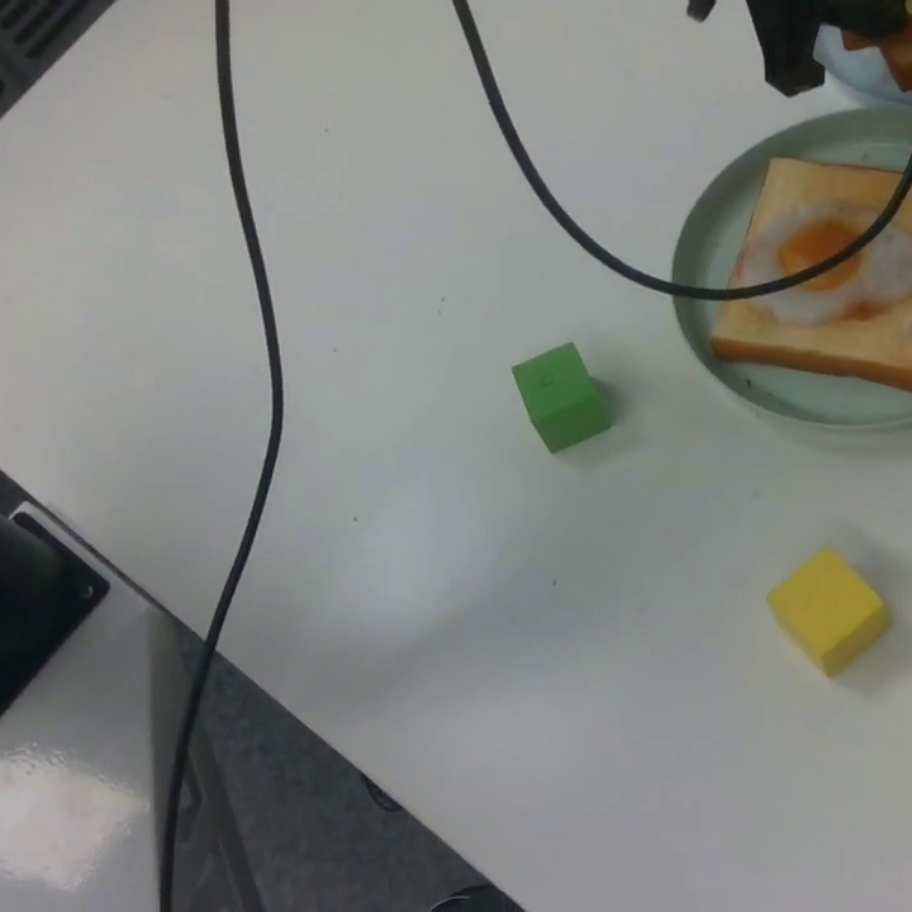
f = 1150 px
Query: Judging by the image, how wide do you think the yellow block located at (827, 603) is? (Unit: mm)
Result: ~43 millimeters
Query: Camera distance of the toast located at (894, 350)? (Unit: mm)
Result: ~535 millimeters
Query: Please tell me the depth of the yellow block located at (827, 603) as seen from the camera. (Unit: mm)
Result: ~479 millimeters
